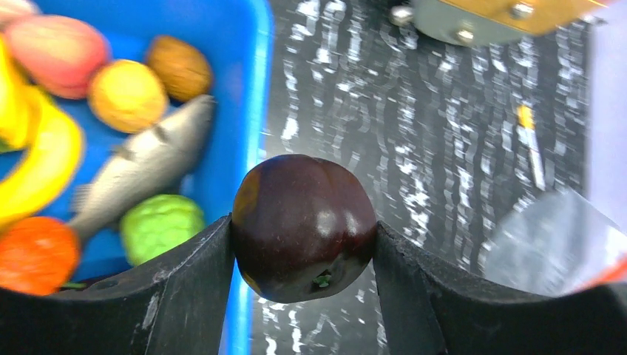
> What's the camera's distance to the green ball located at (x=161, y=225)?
0.263 metres
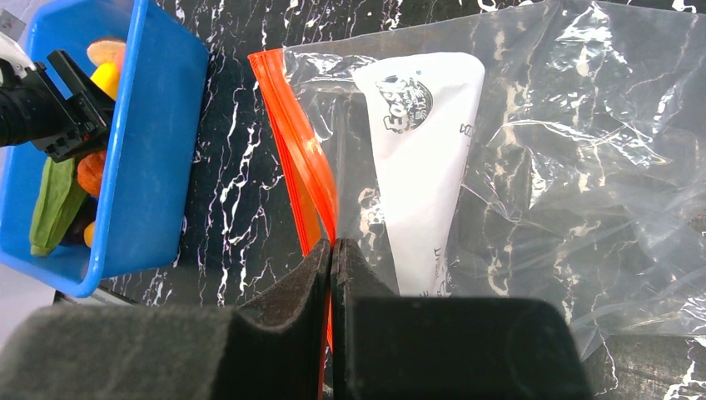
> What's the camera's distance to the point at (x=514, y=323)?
0.033 metres
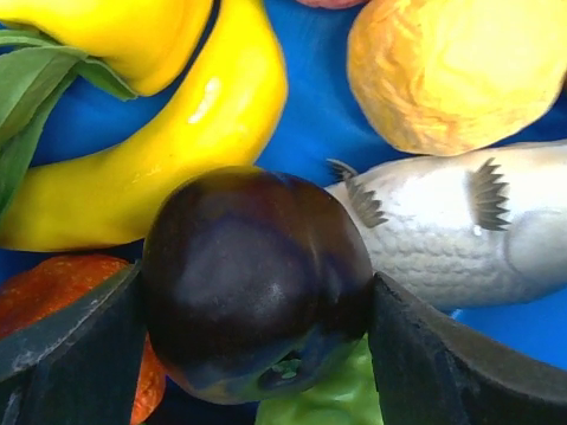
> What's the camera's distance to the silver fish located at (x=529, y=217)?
0.142 metres
